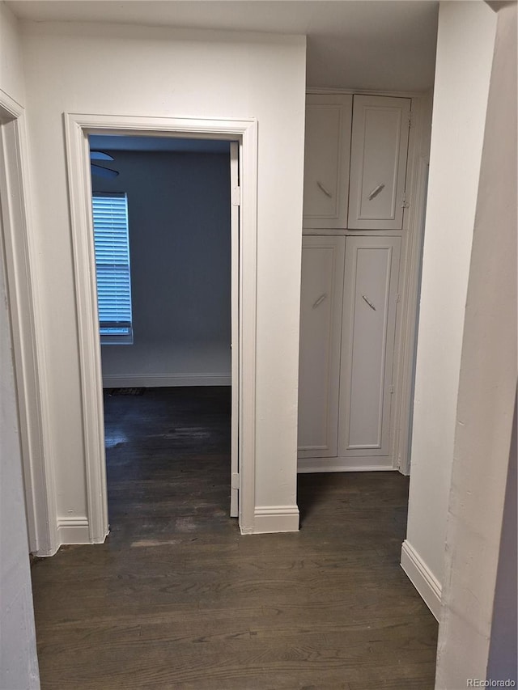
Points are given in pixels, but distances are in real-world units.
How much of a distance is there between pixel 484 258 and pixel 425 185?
227cm

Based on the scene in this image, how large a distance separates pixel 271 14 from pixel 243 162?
23.4 inches

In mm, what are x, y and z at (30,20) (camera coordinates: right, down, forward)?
(-979, -1390, 2010)

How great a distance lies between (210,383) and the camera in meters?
5.51

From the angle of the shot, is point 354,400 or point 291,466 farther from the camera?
point 354,400

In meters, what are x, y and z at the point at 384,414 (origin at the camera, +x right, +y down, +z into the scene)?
(0.87, 0.48, 3.26)

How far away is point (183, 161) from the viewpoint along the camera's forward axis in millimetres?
5113

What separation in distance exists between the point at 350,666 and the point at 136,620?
86cm

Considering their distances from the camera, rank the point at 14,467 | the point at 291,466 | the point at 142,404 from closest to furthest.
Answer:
the point at 14,467
the point at 291,466
the point at 142,404

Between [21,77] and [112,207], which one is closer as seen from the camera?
[21,77]

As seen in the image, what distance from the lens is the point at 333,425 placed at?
10.6 ft

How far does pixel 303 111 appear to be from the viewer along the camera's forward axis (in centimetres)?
222

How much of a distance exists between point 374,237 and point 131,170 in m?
3.17

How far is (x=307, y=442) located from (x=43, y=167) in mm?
2267

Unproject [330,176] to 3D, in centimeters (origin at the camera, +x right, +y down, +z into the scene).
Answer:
(45, -106, 296)

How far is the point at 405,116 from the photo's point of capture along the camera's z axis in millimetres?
2943

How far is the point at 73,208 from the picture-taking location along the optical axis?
7.09 feet

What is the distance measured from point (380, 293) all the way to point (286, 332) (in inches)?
40.6

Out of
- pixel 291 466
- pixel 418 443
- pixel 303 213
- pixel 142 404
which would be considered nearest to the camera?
pixel 418 443

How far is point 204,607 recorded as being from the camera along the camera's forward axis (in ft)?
6.55

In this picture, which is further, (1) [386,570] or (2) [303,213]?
(2) [303,213]

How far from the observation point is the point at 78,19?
2.01 meters

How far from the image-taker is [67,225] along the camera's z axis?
86.0 inches
